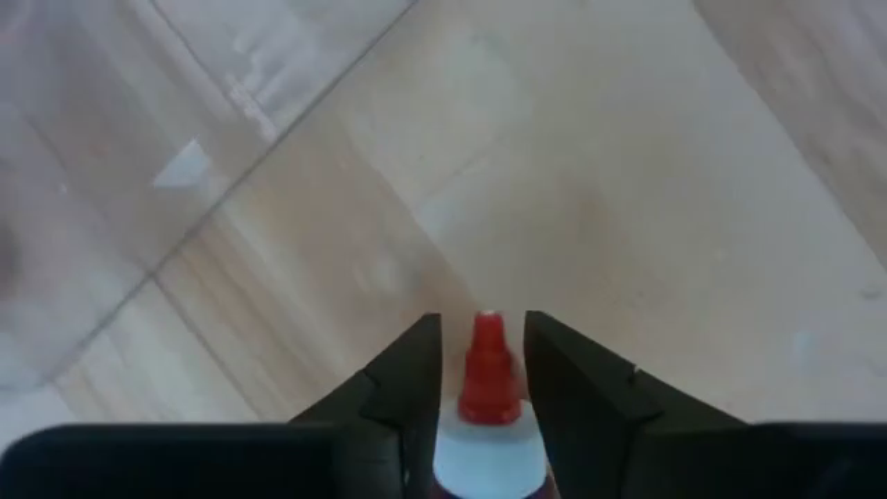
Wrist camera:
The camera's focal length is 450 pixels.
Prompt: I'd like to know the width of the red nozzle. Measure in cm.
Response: 1.3 cm

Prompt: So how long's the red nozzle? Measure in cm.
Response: 2.9 cm

